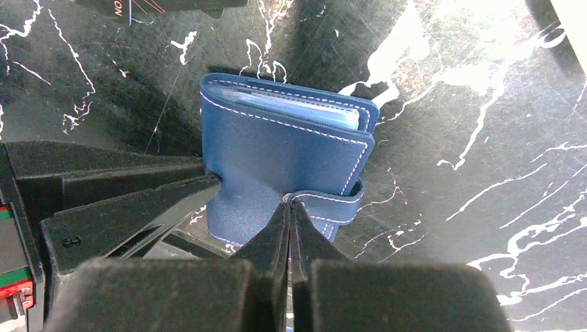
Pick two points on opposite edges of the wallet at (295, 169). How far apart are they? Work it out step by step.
Actual span ≈ 7.8 cm
Edge pixels: (202, 155), (360, 179)
Apparent span = √((360 − 202)² + (179 − 155)²) = 160 px
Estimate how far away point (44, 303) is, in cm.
10.4
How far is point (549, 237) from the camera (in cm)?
16.8
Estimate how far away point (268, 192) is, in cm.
15.6
